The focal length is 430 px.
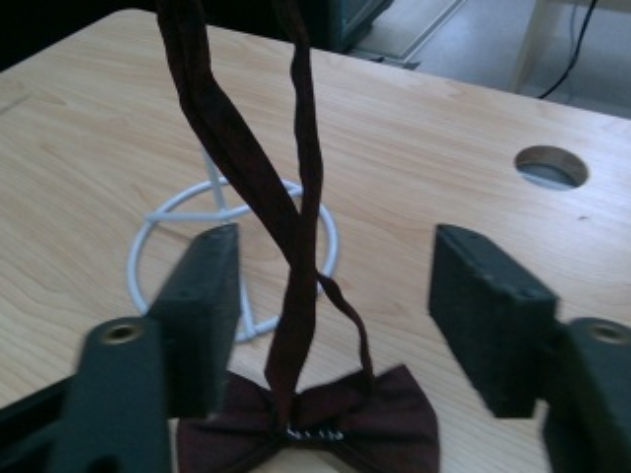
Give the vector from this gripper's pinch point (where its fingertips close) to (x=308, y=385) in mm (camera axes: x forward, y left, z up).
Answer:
(107, 9, -70)

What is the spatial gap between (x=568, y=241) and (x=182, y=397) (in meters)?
0.27

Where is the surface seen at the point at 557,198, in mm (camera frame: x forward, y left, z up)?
(294, -164, 26)

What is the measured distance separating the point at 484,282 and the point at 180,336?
0.05 m

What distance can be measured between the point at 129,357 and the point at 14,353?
0.24m

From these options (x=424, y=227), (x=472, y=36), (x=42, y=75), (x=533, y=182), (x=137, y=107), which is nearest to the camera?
(x=424, y=227)

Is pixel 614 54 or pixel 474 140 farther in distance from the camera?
pixel 614 54

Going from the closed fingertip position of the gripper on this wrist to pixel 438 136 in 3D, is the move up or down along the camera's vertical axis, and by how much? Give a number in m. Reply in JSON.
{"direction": "up", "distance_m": 0.086}

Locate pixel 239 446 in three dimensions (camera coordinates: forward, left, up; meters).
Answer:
(0.190, 0.034, -0.094)

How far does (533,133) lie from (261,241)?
9.10 inches

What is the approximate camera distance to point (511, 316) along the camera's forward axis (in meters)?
0.07

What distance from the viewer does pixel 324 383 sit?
0.21 m

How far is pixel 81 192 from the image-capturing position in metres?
0.33

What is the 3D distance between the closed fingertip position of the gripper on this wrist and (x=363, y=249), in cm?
16.4

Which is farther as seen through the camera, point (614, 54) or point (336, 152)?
point (614, 54)

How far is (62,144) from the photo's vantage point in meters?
0.37

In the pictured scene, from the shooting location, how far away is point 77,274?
0.27 meters

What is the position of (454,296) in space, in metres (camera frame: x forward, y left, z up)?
(0.089, -0.029, -0.012)

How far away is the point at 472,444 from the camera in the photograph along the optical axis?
7.86 inches

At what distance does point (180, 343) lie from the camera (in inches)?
2.78

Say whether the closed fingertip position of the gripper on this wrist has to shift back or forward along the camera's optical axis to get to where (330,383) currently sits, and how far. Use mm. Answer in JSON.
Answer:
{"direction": "forward", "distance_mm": 95}

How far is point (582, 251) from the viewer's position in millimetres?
265

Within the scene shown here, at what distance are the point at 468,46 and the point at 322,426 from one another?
6.027 ft

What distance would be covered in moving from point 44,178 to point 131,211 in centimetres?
9.6

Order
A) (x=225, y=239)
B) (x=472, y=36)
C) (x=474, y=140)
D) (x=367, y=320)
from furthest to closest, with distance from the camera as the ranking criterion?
(x=472, y=36), (x=474, y=140), (x=367, y=320), (x=225, y=239)

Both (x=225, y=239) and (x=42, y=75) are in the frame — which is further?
(x=42, y=75)

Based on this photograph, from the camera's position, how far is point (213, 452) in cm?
18.8
